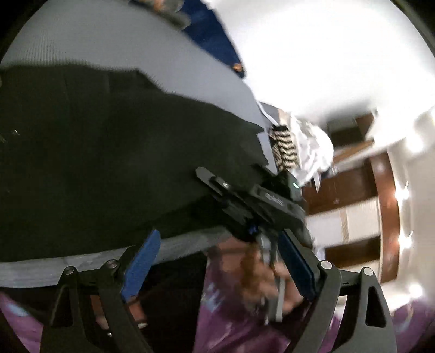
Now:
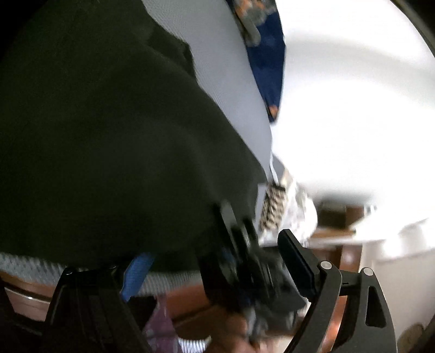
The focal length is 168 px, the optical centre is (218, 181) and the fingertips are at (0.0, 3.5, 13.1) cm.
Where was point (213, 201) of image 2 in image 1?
[193, 169]
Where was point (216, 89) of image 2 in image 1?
[170, 82]
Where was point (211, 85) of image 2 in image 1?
[165, 83]
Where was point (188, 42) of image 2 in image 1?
[136, 66]
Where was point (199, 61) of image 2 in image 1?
[152, 72]
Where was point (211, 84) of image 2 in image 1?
[165, 83]
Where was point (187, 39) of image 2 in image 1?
[135, 63]
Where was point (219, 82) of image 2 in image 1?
[171, 76]
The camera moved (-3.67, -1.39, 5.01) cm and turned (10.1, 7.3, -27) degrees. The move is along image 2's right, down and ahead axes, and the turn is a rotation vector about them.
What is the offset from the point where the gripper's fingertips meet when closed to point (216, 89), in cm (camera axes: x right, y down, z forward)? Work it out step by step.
Match in image 1: (170, 82)
Lens distortion: too large to triangulate
Depth: about 26.4 cm
Right of the camera: about -0.4 cm
Down from the camera: about -16.3 cm
Offset = (right, down, depth) - fingertips = (-0.4, -16.3, 26.4) - (0.0, 3.5, 13.1) = (-0.4, -19.8, 13.3) cm
Between the fingers? no
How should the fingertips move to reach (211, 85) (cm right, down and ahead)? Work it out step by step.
Match in image 1: (165, 83)
Lens distortion: too large to triangulate
Depth: about 24.8 cm
Right of the camera: about -1.2 cm
Down from the camera: about -16.2 cm
Offset = (right, down, depth) - fingertips = (-1.2, -16.2, 24.8) - (0.0, 3.5, 13.1) = (-1.2, -19.7, 11.7) cm
Between the fingers? no
